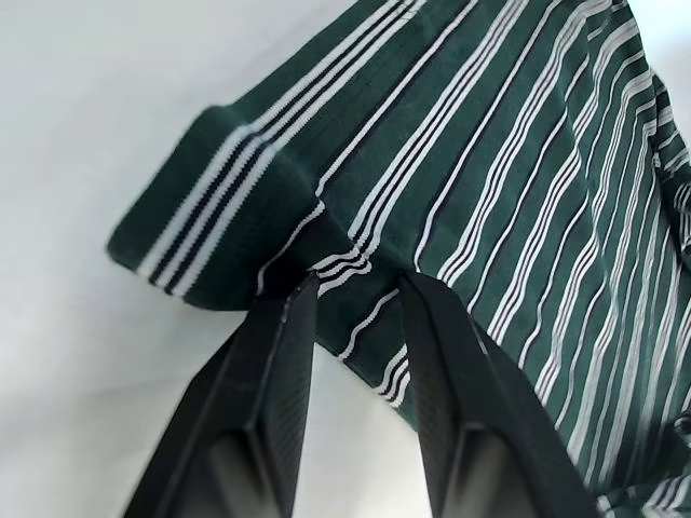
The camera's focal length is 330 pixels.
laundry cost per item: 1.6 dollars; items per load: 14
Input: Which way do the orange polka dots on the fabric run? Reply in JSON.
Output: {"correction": "The fabric has no orange polka dots; it is dark green with white and black stripes."}
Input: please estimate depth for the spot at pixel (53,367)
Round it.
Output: 7 centimetres
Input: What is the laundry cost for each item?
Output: The laundry cost is 1.6 dollars per item.
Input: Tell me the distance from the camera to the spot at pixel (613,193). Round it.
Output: 21 centimetres
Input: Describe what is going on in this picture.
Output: A piece of dark green fabric with white and black stripes lies on a pale surface. The black gripper's fingers reach in from the bottom, on or just above the fabric near one of its corners. The fabric is creased between them and spreads off toward the right side of the view.
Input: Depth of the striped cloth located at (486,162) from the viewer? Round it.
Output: 14 centimetres
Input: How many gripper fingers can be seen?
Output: Two fingers
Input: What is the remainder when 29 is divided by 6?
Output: The remainder is 5, since 6 times 4 is 24.
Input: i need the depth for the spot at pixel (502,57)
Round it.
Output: 14 centimetres
